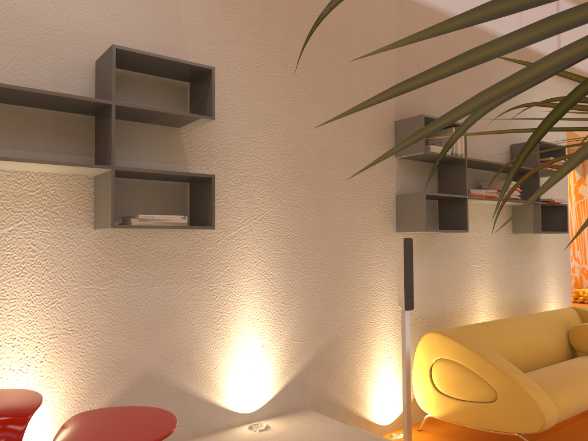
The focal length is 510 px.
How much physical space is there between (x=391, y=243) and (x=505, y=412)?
1.25m

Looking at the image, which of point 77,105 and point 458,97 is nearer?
point 77,105

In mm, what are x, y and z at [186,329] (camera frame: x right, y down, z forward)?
(-550, 558, 2599)

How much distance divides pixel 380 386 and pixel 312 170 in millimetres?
1521

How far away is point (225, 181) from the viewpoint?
277 cm

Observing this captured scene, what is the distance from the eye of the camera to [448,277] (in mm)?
3910

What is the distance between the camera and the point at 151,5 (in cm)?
256

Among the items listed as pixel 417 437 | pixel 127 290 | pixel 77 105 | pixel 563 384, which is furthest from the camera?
pixel 417 437

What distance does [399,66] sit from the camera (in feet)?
12.0

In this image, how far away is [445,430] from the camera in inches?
137

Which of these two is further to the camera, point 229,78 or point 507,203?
point 507,203

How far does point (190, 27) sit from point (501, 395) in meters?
2.67

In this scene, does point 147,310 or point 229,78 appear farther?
point 229,78

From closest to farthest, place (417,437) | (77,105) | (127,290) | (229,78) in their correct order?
(77,105) → (127,290) → (229,78) → (417,437)

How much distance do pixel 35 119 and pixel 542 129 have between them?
2.09 metres

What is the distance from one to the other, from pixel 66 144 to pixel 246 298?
3.97 ft

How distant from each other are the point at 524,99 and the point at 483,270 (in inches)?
67.3

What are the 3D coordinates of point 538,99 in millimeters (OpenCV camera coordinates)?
(2327, -1151, 4849)

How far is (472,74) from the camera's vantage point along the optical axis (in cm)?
422

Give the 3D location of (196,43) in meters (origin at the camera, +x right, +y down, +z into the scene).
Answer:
(-0.52, -0.94, 2.70)

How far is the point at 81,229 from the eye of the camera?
7.59ft

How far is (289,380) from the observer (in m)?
2.98

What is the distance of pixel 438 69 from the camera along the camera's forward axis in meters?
0.70
